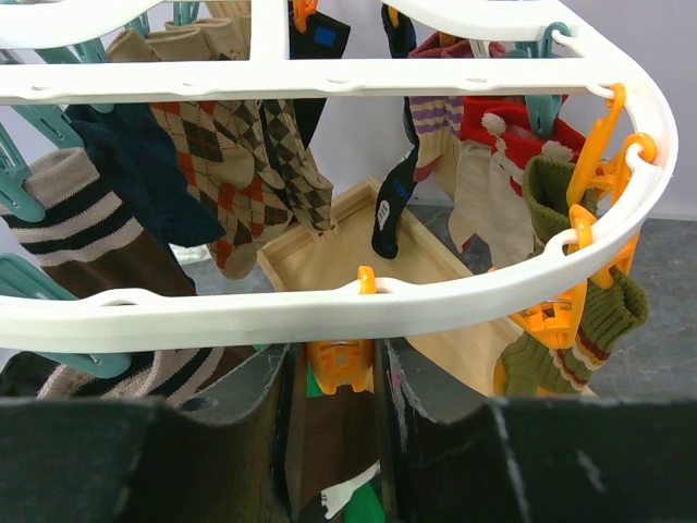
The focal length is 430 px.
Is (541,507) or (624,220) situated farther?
(624,220)

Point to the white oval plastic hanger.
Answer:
(327, 309)

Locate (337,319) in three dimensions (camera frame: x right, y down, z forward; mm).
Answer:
(-2, 14, 107)

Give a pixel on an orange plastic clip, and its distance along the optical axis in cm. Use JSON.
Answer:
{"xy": [340, 361], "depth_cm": 12.8}

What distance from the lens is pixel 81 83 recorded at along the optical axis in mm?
182

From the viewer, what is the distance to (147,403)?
0.04 metres

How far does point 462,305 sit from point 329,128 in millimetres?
610

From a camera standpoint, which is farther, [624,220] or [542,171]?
[542,171]

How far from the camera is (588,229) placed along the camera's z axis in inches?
5.22

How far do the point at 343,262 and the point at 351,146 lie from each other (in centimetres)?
18.9

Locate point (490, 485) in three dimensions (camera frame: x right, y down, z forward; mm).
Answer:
(14, 21, 41)

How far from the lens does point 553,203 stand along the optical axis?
0.867 ft

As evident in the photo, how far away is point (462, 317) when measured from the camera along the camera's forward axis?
114 mm

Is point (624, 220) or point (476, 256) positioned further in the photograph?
point (476, 256)

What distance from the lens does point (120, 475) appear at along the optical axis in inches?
1.21

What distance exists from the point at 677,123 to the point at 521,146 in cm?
39.5

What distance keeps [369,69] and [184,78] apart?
3.24 inches

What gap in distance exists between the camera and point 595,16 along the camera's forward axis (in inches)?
18.72

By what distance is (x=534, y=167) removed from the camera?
26.3 centimetres
